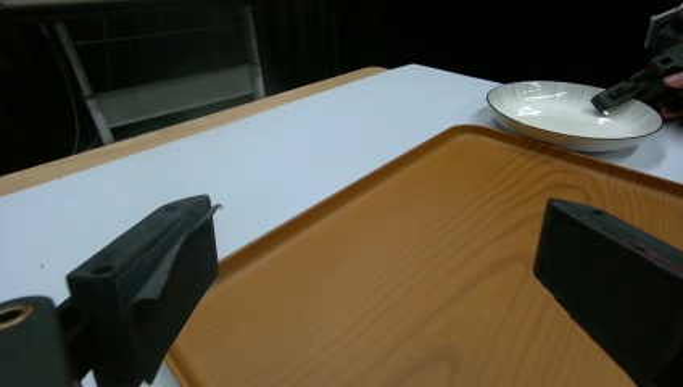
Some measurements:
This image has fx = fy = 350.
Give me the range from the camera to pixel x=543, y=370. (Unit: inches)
7.1 in
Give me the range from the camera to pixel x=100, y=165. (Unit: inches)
14.7 in
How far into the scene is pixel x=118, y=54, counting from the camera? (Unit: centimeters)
141.1 cm
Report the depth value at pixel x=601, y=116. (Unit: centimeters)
43.3 cm
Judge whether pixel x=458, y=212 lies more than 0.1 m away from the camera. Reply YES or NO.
YES
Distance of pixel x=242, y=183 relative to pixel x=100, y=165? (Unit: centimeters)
17.0 cm
